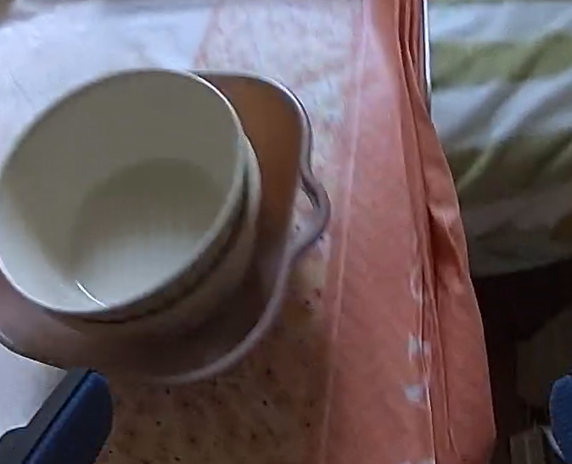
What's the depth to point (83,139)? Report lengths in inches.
8.6in
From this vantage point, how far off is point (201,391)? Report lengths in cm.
22.8cm
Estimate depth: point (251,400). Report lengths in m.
0.222m
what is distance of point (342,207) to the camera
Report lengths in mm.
260mm
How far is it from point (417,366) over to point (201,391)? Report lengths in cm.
9.7cm
